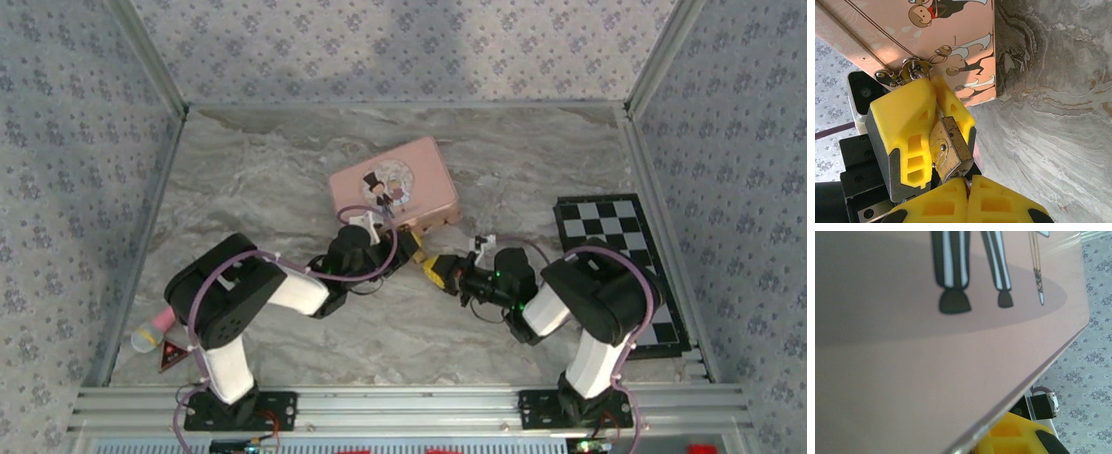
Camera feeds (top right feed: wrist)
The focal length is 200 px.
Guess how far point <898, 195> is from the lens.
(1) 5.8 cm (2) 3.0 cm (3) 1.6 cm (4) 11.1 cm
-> 4
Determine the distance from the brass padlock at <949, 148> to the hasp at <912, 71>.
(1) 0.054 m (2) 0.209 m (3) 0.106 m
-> 1
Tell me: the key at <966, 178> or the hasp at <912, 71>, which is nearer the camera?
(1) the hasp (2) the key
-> 2
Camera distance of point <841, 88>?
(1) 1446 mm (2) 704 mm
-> 2
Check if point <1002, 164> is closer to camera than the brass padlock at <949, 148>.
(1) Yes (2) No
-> 2
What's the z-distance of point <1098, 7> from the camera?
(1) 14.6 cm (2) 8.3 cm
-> 2
